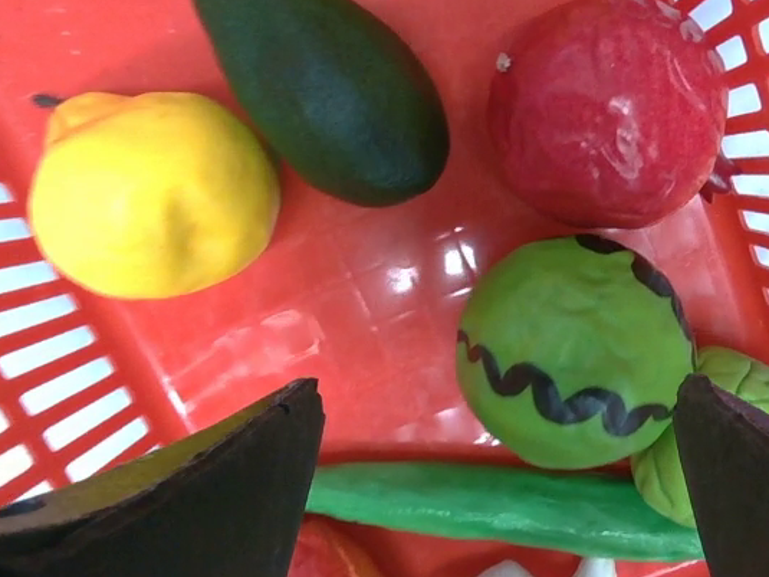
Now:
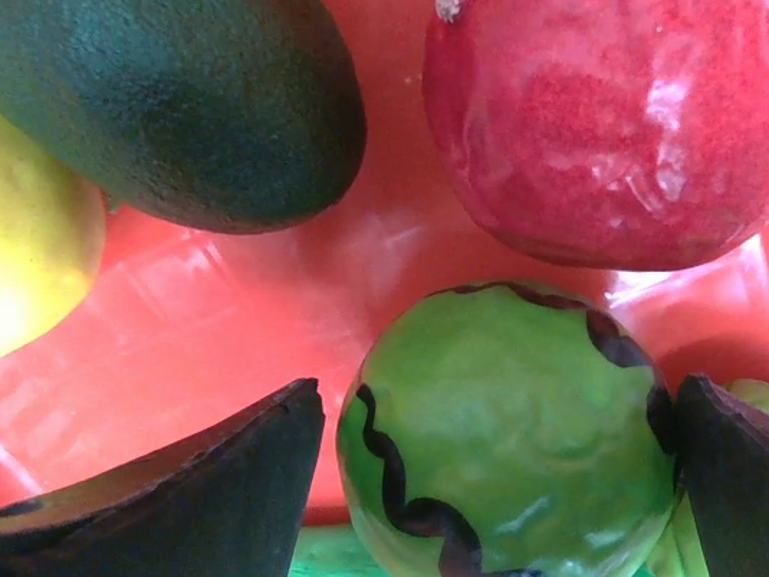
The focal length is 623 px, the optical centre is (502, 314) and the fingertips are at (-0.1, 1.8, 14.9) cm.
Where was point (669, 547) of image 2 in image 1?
[653, 456]
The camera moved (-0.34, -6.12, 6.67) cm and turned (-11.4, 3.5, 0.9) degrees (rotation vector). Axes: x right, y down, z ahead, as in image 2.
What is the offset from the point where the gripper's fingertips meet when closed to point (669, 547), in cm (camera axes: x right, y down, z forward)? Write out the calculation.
Match in image 1: (653, 456)
Lens distortion: small
With the camera's turn undone = (653, 456) rotated by (11.4, -3.5, -0.9) degrees = (611, 327)
Shift in y = 327 - 547 = -220 px
Pixels from centre = 327 - 314 = 13 px
Depth = (focal length * move down - pixels from centre * move ahead) / shift = (623 * (-6.12) - 13 * 6.67) / (-220) = (-3812.76 - 86.71) / (-220) = -3899.47 / (-220) = 17.7 cm
Right of the camera = (x - centre x) * depth / focal length = (669 - 502) * 17.7 / 623 = 4.7 cm
Down from the camera = (y - centre y) * depth / focal length = (547 - 314) * 17.7 / 623 = 6.6 cm
Offset = (right, down, depth) - fingertips = (4.7, 6.6, 17.7) - (-0.1, 1.8, 14.9) = (4.8, 4.8, 2.8) cm
Between the fingers? no
